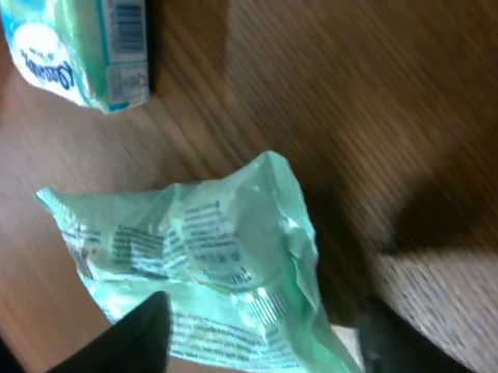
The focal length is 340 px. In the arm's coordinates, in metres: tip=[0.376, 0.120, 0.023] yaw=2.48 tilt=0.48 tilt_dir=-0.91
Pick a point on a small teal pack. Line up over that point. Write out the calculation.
Small teal pack: pixel (79, 52)
Going straight down, the gripper lands at: (261, 310)
Gap right in the picture ≈ -0.070 m
Gap up in the picture ≈ 0.070 m
Picture right, in the arm's axes = (cos(yaw), sin(yaw)) = (cos(2.48), sin(2.48)) = (-0.789, 0.614)
Picture up, in the arm's axes = (-sin(yaw), cos(yaw)) = (-0.614, -0.789)
Move = gap right · picture right + gap up · picture up = -0.070 · (-0.789, 0.614) + 0.070 · (-0.614, -0.789) = (0.012, -0.098) m
Goal = tip + move = (0.376, 0.120) + (0.012, -0.098) = (0.388, 0.022) m
Distance to move = √(0.012² + (-0.098)²) = 0.099 m
Lined up to begin with (within 0.02 m)? 0.099 ≥ 0.02, so no
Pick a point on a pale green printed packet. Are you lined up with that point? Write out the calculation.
Pale green printed packet: pixel (204, 262)
Going straight down, the gripper lands at: (261, 310)
Gap right in the picture ≈ -0.014 m
Gap up in the picture ≈ 0.016 m
Picture right, in the arm's axes = (cos(yaw), sin(yaw)) = (cos(2.48), sin(2.48)) = (-0.789, 0.614)
Picture up, in the arm's axes = (-sin(yaw), cos(yaw)) = (-0.614, -0.789)
Move = gap right · picture right + gap up · picture up = -0.014 · (-0.789, 0.614) + 0.016 · (-0.614, -0.789) = (0.001, -0.021) m
Goal = tip + move = (0.376, 0.120) + (0.001, -0.021) = (0.377, 0.099) m
Distance to move = √(0.001² + (-0.021)²) = 0.021 m
Lined up (within 0.02 m)? 0.021 ≥ 0.02, so no
